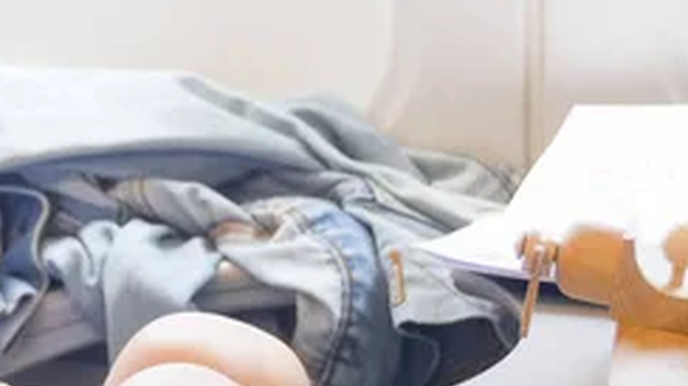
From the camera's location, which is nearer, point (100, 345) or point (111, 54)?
point (100, 345)

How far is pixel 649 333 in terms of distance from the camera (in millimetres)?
739

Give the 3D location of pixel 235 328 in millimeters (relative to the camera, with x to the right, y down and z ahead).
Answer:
(-65, 81, 979)

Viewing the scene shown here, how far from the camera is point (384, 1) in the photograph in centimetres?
141

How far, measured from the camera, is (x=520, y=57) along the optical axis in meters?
1.37

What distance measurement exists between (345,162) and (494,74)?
17cm

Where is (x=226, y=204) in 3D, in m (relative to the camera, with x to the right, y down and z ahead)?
(-0.09, 0.01, 1.23)

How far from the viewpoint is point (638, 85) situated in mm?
1363

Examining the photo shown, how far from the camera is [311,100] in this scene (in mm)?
1374

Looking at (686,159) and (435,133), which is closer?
(686,159)

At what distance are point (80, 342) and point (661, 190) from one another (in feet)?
1.47

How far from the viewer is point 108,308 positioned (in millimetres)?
1151

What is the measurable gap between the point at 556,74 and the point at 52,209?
43 cm

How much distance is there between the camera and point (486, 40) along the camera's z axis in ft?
4.50

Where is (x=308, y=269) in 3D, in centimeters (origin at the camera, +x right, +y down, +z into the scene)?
(-3, 5, 117)

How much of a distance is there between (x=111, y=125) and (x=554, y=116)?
38cm

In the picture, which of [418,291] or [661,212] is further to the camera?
[418,291]

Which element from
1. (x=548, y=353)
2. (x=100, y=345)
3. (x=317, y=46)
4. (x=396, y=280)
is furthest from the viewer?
(x=317, y=46)

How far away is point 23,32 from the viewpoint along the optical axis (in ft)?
4.80

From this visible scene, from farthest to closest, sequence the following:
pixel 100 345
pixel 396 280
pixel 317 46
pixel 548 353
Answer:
pixel 317 46 > pixel 100 345 > pixel 396 280 > pixel 548 353

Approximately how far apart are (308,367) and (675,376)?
46cm

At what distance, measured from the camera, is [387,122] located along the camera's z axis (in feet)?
4.63

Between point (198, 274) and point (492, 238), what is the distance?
31 cm
